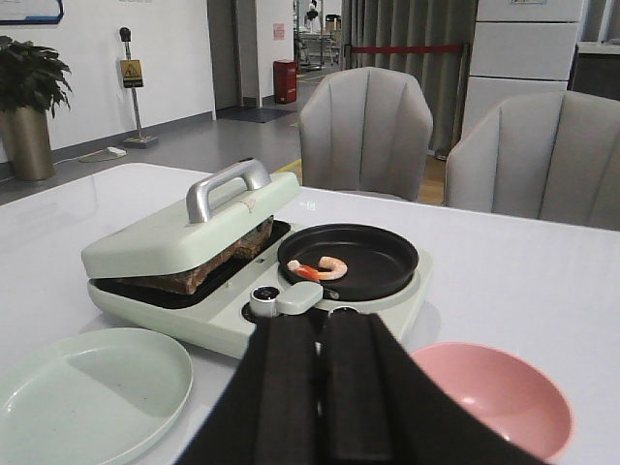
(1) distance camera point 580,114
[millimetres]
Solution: 1187 mm.
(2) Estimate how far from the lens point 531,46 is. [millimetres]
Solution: 2800 mm.
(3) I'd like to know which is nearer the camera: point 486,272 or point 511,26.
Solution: Point 486,272.
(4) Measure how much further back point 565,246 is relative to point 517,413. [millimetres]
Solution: 356 mm.
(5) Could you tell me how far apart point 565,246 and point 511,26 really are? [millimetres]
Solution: 2510 mm.
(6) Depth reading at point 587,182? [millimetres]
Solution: 1169 mm.
